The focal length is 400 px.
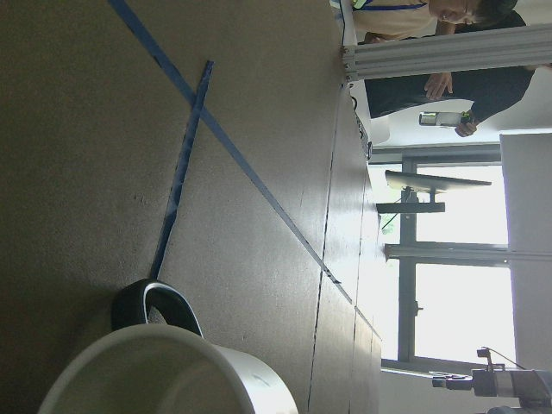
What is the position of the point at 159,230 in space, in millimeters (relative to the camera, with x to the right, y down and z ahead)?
(-68, 12, 231)

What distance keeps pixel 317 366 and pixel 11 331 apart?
513 mm

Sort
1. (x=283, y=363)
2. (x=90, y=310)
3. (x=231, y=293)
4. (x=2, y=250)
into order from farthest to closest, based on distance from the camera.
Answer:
(x=283, y=363) > (x=231, y=293) > (x=90, y=310) > (x=2, y=250)

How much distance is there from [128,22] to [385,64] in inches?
23.68

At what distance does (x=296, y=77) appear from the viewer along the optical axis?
485mm

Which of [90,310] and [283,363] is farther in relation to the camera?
[283,363]

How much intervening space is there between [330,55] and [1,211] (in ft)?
1.99

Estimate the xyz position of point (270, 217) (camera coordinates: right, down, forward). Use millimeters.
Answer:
(-6, 8, 403)

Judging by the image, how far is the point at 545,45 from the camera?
25.13 inches

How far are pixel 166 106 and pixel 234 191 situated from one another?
10.4 cm

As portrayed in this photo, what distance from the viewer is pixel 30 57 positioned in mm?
154

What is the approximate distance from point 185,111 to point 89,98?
0.261 ft

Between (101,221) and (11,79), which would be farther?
(101,221)

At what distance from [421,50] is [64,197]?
2.209ft

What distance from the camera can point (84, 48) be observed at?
0.18 meters

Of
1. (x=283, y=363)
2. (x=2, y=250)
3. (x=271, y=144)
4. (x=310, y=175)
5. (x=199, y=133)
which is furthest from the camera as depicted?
(x=310, y=175)

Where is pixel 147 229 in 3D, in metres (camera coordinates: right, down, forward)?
(-0.071, 0.011, 0.221)

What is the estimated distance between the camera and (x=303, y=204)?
1.699 feet

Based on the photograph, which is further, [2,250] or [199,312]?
[199,312]

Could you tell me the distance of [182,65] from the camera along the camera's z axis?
0.25 m

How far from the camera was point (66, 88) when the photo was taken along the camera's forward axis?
0.558 feet

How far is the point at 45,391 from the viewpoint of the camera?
161 mm

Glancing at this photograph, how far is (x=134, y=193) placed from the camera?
21.2cm
